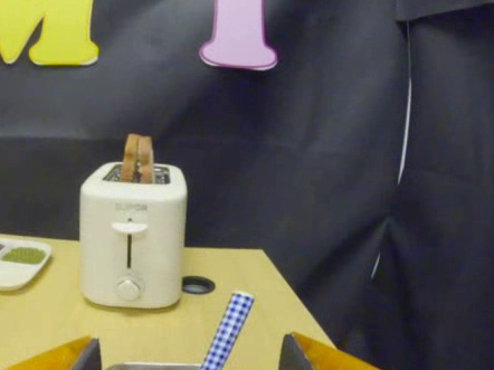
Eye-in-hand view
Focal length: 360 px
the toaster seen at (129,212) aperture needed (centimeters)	11.7
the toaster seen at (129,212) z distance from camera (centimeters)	38.0
